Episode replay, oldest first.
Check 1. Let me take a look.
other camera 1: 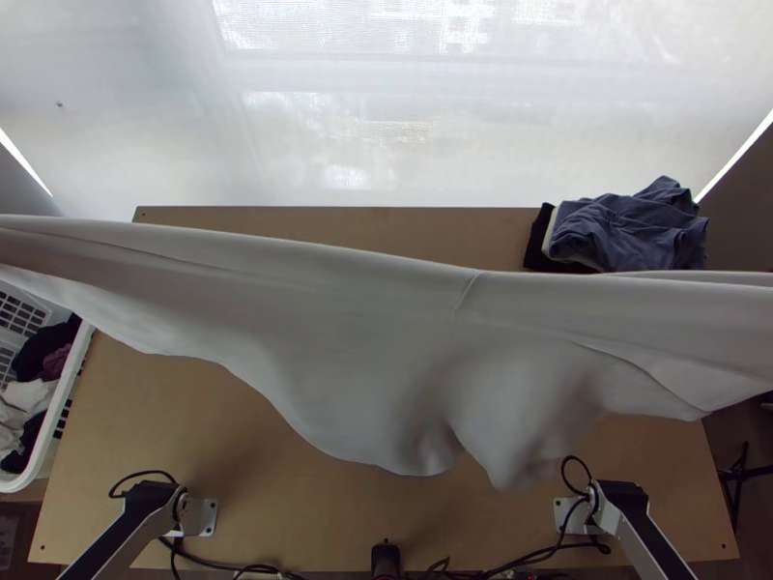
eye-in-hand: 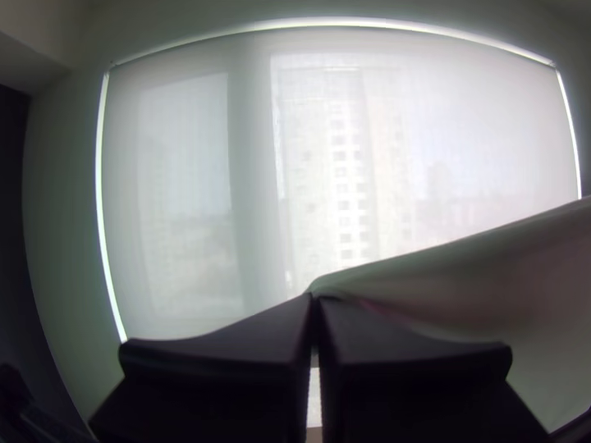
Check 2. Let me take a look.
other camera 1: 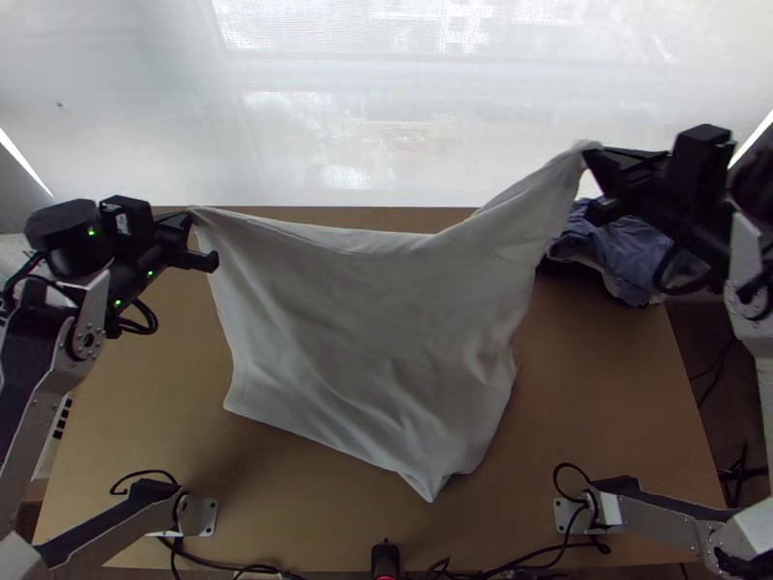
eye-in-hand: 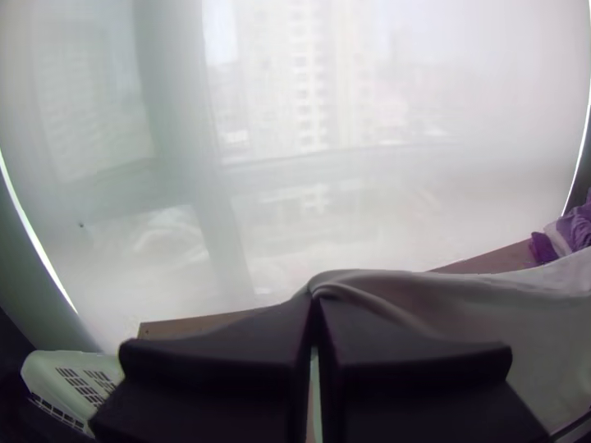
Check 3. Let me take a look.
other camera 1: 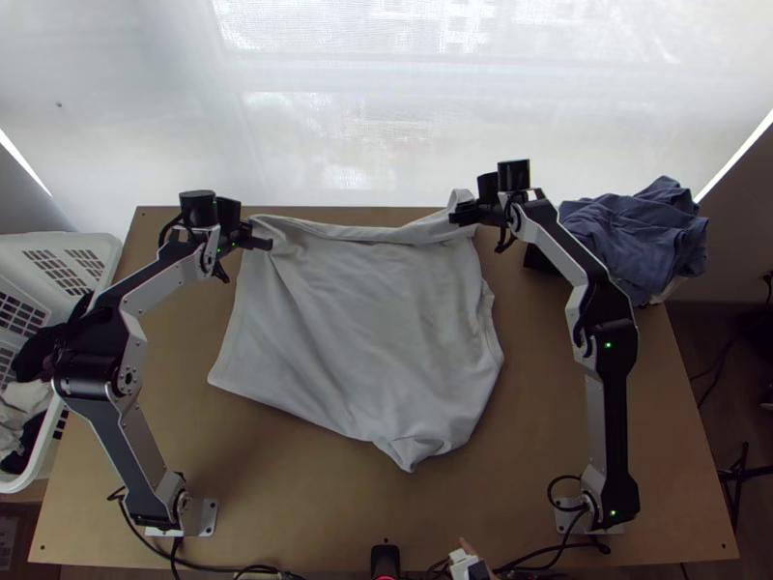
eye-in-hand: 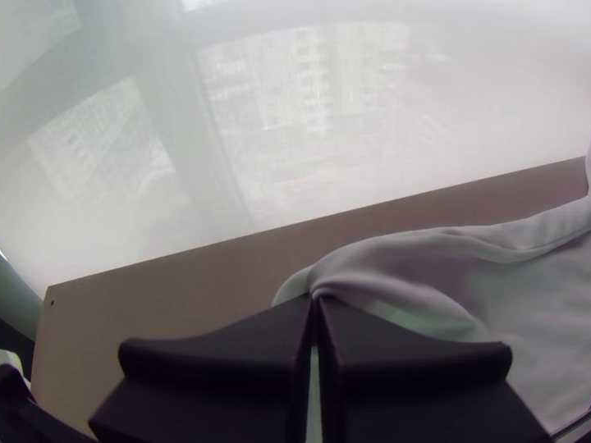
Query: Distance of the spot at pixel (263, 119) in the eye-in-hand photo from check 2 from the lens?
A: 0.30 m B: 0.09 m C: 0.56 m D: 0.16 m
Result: C
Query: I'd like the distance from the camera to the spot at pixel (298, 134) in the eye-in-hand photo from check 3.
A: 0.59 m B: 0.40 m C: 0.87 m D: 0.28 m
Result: B
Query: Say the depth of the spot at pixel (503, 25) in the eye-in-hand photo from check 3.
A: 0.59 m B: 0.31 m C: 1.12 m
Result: B
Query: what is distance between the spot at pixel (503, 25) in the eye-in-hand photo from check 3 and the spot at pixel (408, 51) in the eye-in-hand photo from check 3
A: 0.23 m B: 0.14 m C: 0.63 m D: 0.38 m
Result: A
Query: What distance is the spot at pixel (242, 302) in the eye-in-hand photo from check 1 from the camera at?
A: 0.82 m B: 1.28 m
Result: A
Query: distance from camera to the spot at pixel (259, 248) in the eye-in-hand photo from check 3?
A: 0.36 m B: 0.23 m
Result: B
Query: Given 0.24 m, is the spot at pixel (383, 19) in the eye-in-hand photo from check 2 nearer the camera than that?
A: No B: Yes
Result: A
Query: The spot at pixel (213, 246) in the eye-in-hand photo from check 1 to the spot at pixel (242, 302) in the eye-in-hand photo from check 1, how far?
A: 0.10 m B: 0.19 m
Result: B
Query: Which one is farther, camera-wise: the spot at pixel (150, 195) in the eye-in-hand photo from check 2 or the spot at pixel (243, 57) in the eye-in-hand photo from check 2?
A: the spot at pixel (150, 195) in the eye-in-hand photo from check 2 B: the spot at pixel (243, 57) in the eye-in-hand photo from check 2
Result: A
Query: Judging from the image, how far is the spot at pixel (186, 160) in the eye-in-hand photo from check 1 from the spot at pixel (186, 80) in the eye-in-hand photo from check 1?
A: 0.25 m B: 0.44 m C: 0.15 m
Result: A
